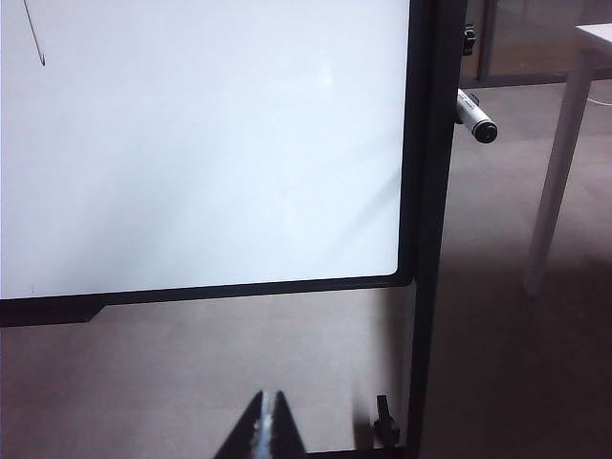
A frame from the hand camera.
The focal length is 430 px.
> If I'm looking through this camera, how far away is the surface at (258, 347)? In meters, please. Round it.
1.31 m
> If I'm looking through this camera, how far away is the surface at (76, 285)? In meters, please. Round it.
0.45 m
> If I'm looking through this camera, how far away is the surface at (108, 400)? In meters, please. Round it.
1.20 m
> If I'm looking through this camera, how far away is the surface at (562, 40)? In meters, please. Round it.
2.81 m
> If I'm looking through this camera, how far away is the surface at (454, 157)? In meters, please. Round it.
2.19 m
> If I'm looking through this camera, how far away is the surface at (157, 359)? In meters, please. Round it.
1.31 m
